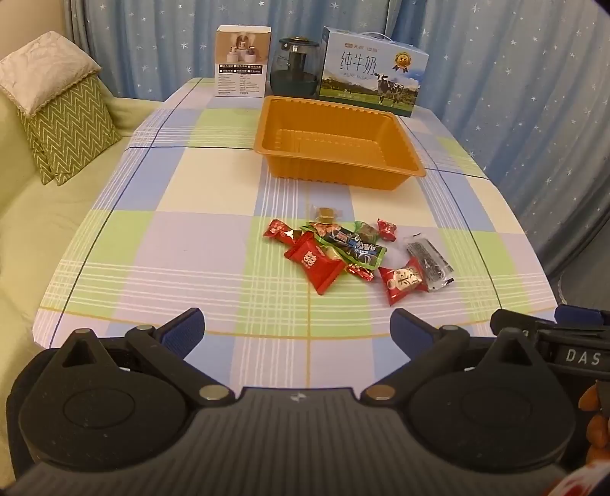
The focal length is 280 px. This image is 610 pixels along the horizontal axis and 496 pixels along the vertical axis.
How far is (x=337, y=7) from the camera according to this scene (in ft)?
2.402

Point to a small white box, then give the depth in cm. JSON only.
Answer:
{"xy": [242, 60], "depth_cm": 60.1}

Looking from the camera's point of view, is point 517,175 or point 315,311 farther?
point 517,175

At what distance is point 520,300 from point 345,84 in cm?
64.5

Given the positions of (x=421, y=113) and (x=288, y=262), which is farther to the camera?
(x=421, y=113)

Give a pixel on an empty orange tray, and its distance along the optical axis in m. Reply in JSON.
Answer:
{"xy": [381, 129], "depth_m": 0.555}

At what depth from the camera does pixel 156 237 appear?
0.354m

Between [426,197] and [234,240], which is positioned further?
[426,197]

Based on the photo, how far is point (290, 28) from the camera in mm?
790

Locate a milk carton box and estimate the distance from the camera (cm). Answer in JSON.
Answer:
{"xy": [371, 72], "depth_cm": 63.5}

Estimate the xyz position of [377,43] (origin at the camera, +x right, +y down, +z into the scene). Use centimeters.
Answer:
(20.2, -50.2, 57.3)

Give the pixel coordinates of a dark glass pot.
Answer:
(293,68)

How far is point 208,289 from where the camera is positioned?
31.7cm

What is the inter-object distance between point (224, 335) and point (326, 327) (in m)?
0.111

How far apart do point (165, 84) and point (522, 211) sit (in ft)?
5.813

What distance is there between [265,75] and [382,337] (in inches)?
25.91

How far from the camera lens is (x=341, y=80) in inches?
25.78

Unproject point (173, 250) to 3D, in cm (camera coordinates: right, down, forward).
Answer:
(-16.1, 1.1, 34.5)

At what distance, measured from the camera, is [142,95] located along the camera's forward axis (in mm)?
1112

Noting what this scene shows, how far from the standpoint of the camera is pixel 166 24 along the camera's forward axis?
85.1cm

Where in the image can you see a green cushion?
[65,126]

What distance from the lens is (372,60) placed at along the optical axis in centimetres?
61.0

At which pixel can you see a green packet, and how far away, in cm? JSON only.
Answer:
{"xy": [352, 244], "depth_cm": 35.6}
